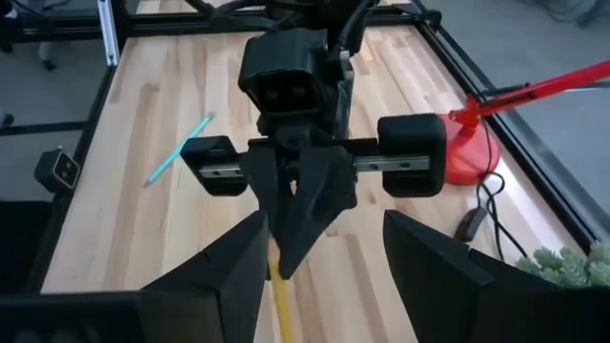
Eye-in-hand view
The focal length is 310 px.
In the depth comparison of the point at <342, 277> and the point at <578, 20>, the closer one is the point at <342, 277>.
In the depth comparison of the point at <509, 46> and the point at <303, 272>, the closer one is the point at <303, 272>.
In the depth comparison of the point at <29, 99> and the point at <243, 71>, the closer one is the point at <243, 71>.
